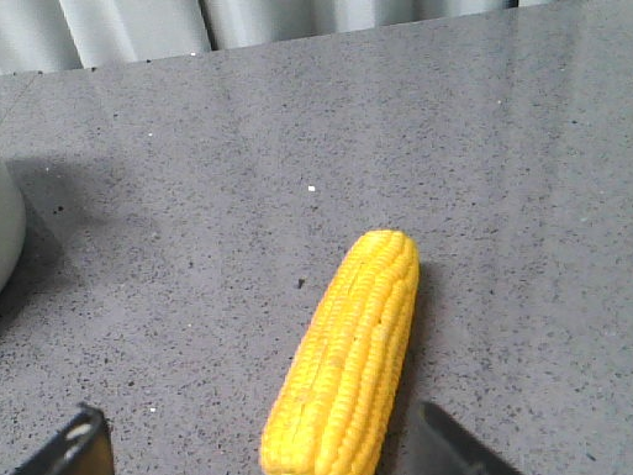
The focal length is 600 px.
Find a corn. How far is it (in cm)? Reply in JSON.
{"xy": [323, 432], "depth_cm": 25.3}
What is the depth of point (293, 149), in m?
0.484
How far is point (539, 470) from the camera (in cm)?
27.0
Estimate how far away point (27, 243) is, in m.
0.467
